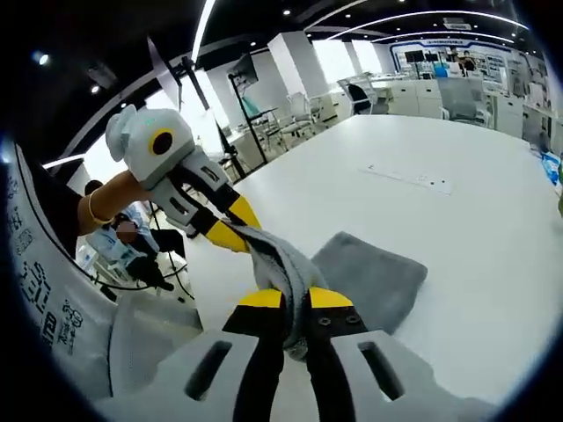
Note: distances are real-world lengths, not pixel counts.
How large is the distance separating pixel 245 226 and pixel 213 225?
0.032 metres

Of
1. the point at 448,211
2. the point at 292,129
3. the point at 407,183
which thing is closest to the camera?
the point at 448,211

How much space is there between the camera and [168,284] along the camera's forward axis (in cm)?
119.2

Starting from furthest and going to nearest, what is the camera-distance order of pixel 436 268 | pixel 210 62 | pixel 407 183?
pixel 210 62, pixel 407 183, pixel 436 268

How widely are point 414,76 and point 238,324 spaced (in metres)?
6.277

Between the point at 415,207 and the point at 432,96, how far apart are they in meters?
2.362

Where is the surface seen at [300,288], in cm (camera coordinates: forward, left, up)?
(10.4, -0.6, -5.1)

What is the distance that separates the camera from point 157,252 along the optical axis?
117.4 cm

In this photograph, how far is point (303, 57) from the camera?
133.61 inches

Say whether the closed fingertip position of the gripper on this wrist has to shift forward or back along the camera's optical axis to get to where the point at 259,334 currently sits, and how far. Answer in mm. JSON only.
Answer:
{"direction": "back", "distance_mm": 69}

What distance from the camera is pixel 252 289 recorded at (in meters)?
0.331

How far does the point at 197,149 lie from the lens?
0.189m

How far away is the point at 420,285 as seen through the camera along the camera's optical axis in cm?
21.0

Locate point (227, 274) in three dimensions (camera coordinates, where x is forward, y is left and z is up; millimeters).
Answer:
(386, 145, -160)

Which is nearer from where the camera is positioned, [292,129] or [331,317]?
[331,317]

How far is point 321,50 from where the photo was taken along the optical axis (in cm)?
398.7

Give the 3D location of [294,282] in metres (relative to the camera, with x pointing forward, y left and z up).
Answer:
(0.105, -0.002, -0.047)

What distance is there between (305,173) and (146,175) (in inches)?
21.52

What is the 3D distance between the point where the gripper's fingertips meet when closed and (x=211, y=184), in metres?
0.134

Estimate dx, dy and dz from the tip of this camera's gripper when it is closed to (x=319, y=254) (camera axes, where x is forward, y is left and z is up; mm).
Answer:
(215, -44, -39)

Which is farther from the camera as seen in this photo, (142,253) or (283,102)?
(283,102)

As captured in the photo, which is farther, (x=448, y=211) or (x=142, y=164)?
(x=448, y=211)

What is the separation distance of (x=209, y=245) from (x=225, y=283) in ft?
0.581

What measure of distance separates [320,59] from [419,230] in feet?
18.771

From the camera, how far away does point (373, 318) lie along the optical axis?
8.24 inches

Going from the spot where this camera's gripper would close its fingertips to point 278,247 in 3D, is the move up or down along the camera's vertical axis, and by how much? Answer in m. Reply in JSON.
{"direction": "up", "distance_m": 0.025}

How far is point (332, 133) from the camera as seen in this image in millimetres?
917
